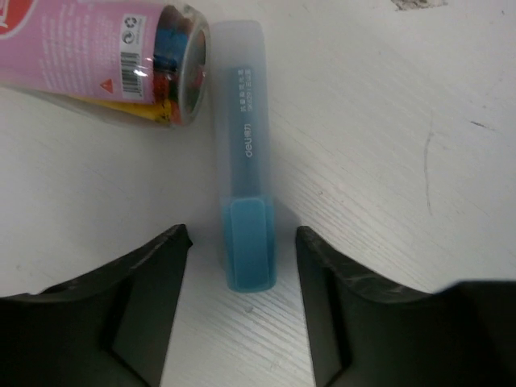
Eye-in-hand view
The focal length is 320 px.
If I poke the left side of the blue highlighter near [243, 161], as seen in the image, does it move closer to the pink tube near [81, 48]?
no
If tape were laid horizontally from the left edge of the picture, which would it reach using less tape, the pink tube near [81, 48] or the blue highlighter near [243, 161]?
the pink tube
